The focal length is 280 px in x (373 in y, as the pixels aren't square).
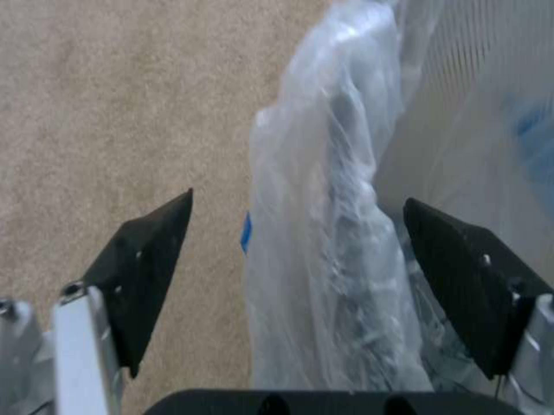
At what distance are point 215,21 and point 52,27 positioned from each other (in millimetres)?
252

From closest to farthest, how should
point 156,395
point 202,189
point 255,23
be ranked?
point 156,395
point 202,189
point 255,23

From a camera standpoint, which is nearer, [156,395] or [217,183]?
[156,395]

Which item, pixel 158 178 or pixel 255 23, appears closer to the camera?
pixel 158 178

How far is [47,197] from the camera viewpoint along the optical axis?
34.4 centimetres

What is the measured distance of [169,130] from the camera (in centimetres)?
37.0

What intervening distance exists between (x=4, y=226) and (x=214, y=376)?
29.0cm

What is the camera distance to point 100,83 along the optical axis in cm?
39.1

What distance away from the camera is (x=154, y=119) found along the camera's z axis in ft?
1.231

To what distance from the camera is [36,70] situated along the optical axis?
0.399 metres

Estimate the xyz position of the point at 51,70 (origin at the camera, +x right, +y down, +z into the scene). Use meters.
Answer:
(-0.326, -0.150, 0.398)

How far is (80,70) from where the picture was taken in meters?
0.397

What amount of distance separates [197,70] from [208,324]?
261 millimetres

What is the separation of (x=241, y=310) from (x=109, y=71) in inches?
12.57

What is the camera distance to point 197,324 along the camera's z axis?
0.298 m

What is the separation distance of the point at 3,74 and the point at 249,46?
354 millimetres

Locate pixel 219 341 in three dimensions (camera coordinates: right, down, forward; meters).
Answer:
(-0.060, 0.105, 0.294)

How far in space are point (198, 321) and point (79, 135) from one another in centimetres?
25.1

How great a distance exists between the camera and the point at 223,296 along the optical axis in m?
0.310

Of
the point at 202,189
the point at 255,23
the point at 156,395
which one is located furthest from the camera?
the point at 255,23

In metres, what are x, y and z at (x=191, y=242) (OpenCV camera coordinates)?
(-0.100, 0.030, 0.328)

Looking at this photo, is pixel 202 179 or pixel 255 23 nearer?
pixel 202 179

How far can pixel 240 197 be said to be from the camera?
1.118ft
